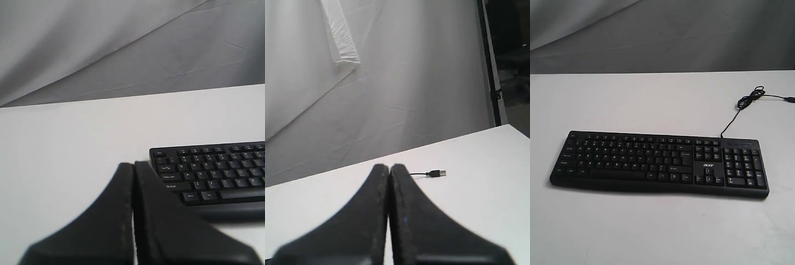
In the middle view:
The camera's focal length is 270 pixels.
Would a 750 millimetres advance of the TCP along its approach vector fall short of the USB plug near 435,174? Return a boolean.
False
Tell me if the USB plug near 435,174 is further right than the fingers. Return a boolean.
True
